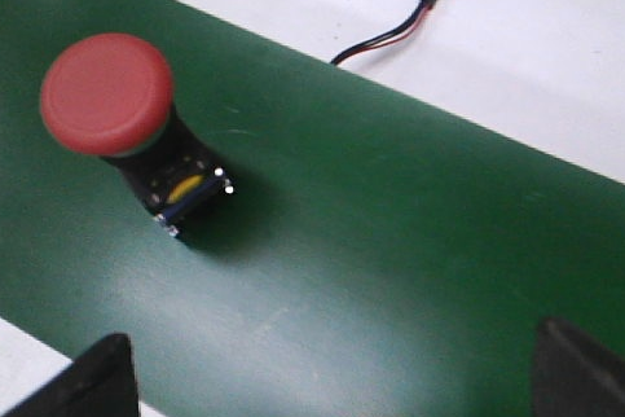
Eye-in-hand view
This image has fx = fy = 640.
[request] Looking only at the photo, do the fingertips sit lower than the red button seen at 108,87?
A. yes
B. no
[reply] A
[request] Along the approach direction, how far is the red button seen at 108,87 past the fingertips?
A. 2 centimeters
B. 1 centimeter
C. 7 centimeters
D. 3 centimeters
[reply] C
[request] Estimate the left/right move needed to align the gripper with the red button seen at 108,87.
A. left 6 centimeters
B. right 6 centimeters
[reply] A
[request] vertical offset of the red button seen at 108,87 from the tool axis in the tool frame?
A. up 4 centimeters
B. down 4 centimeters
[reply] A
